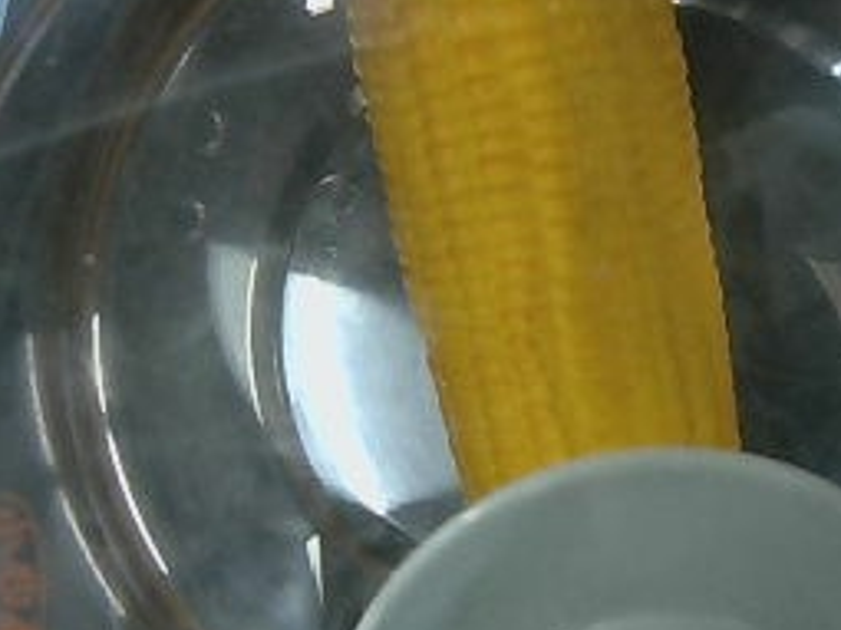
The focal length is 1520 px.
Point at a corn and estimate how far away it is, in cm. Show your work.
Position in the image: (522, 64)
Endpoints: (388, 191), (695, 131)
Size in pixels = sqrt((695 - 388)^2 + (191 - 131)^2) = 313 px
Actual size ≈ 4.8 cm
Depth = focal length * actual size / size in pixels = 1520 * 4.8 / 313 = 23.3 cm
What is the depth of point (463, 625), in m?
0.14
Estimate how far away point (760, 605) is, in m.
0.14
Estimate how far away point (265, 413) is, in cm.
26.5
